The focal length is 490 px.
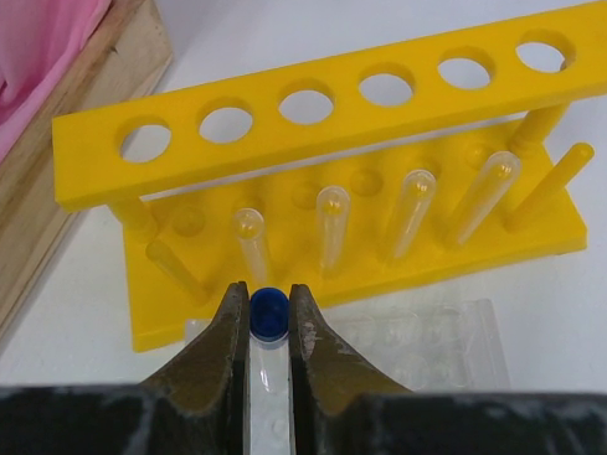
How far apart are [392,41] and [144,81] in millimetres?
159

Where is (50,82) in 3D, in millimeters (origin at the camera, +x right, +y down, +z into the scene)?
(-136, -78, 253)

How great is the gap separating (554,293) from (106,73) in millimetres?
256

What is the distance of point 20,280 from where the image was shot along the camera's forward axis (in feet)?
0.780

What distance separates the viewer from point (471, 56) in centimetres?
19.7

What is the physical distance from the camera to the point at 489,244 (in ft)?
0.795

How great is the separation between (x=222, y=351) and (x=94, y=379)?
172 mm

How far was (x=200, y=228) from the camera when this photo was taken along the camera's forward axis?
24.8 centimetres

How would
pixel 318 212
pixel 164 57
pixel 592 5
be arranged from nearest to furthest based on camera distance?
pixel 318 212, pixel 592 5, pixel 164 57

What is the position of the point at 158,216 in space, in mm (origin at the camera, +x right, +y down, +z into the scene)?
(-76, -6, 250)

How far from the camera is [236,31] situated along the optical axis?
321 millimetres

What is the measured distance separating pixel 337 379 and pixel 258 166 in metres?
0.115

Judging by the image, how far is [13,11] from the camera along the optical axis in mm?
226

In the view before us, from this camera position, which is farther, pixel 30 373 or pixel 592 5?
pixel 30 373

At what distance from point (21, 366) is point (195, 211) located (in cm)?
11.7

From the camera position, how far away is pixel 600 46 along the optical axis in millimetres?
191

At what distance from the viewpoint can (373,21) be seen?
0.323 meters

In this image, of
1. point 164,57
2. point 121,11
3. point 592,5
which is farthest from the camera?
point 164,57

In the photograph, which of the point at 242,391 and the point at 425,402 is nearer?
the point at 425,402

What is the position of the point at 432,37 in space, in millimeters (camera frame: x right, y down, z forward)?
(51, -76, 197)

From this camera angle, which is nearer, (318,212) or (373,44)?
(318,212)

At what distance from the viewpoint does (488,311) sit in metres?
0.242

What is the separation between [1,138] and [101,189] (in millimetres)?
125
